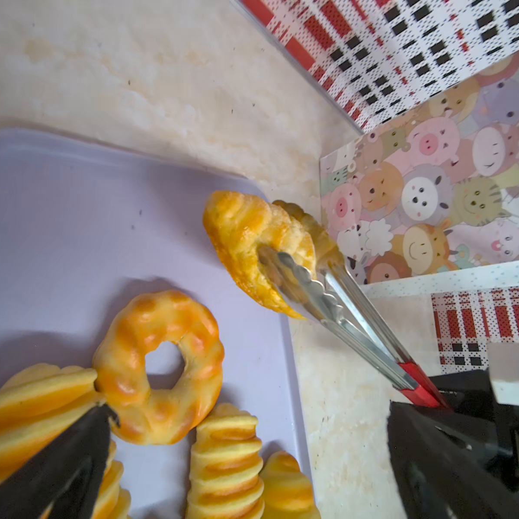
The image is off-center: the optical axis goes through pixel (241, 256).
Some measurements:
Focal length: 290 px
[request] I'm trying to figure out where the bread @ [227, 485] is compared to the tips of the gripper fingers. Can you give me x, y, z in m? The axes follow the camera: x forward, y left, z up.
[reply] (0.121, 0.016, -0.107)
